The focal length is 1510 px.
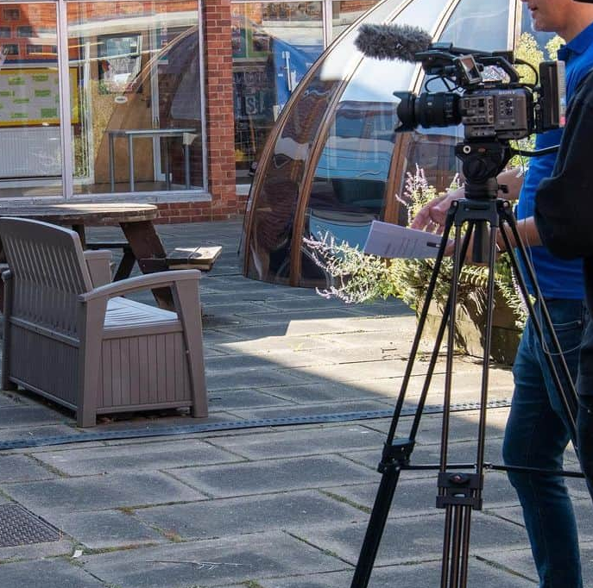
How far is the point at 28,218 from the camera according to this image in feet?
31.5

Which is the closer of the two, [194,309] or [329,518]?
[329,518]

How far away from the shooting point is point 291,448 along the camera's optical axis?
6757 mm

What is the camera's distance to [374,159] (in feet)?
39.5

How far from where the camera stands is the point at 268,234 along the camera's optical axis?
12855mm

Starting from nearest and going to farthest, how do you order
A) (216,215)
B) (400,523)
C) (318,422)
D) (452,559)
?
(452,559), (400,523), (318,422), (216,215)

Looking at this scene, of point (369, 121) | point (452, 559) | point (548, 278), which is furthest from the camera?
point (369, 121)

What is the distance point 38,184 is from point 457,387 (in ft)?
35.9

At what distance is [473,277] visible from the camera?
342 inches

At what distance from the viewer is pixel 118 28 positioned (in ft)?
60.3

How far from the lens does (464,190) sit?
11.7 feet

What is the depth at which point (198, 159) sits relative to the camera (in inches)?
740

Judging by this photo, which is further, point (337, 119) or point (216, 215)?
point (216, 215)

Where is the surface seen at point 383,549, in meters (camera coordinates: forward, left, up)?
(5.21, -0.30, -0.88)

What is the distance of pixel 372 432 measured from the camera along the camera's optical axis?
7047mm

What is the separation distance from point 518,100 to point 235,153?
612 inches

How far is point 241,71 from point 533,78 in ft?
37.3

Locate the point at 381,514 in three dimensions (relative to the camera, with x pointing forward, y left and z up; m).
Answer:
(3.73, -0.21, -0.54)

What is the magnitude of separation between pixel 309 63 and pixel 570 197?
1659 centimetres

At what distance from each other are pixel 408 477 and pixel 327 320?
178 inches

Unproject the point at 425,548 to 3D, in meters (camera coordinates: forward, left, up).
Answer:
(5.20, -0.44, -0.87)

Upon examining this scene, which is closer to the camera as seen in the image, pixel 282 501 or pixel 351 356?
pixel 282 501

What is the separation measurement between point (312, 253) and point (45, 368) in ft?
15.9
